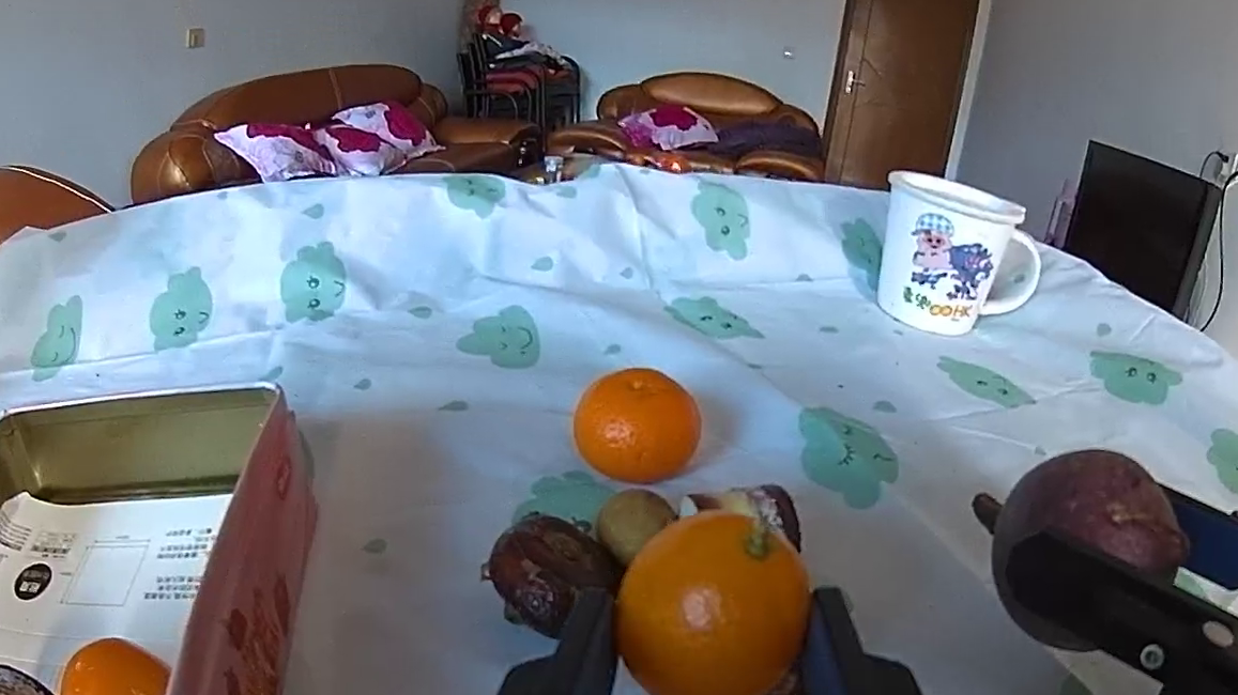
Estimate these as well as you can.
what move in the camera's directions, left/right, up/down and forward/back, gets the large orange seen at (x=713, y=606) to where the printed white mug seen at (x=956, y=253) is? Measure in centimetres. Count right and down and forward as positive. Return JSON.
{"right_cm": 16.2, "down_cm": -15.2, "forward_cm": 29.1}
Measured from the camera, is the printed white mug closer or farther than the small bright orange seen at (x=635, y=418)? Return JSON.
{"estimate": "farther"}
To reach the small bright orange seen at (x=635, y=418), which way would the printed white mug need to slide across the image, right or left? Return JSON.
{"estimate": "left"}
I need to know whether the small bright orange seen at (x=635, y=418) is too wide for fingers that open to 10 cm. Is it? Return JSON.
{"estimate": false}
To land on the printed white mug, should the small bright orange seen at (x=635, y=418) move up or down on screen? Return JSON.
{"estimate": "up"}
